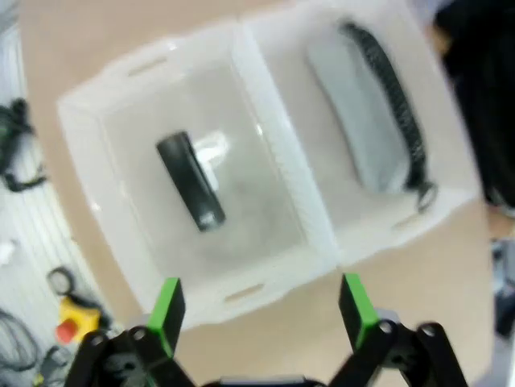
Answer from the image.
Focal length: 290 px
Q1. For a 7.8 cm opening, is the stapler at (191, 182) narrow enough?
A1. yes

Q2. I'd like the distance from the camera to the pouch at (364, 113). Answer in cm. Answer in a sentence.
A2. The pouch at (364, 113) appears at a camera distance of 30.2 cm.

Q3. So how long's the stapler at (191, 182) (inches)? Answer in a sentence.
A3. From one end to the other, the stapler at (191, 182) is roughly 4.4 in.

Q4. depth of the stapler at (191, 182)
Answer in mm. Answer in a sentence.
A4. Measured from the camera, the stapler at (191, 182) is 302 mm away.

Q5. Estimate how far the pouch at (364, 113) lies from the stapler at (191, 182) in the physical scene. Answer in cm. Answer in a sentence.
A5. The stapler at (191, 182) and the pouch at (364, 113) are 20.4 cm apart.

